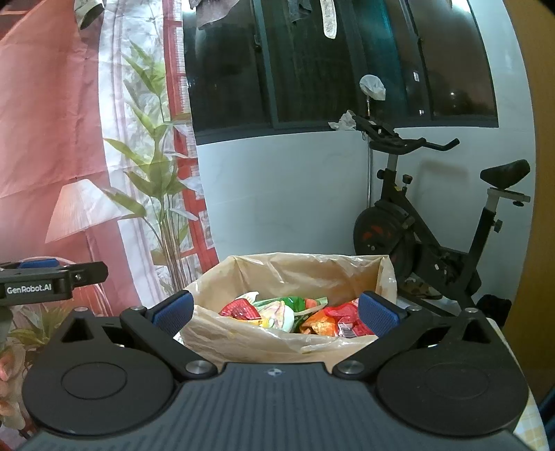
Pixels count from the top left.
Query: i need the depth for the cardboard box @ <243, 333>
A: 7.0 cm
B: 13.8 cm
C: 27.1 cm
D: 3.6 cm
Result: C
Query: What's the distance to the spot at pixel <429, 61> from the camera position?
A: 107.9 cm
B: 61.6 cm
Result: A
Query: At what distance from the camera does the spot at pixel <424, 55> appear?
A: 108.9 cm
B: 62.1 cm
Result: A
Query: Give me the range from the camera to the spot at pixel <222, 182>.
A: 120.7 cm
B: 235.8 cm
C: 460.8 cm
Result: A
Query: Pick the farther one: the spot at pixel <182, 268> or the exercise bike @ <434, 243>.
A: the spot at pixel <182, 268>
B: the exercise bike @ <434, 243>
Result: B
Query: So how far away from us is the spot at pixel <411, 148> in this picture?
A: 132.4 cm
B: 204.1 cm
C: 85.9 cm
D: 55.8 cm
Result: C
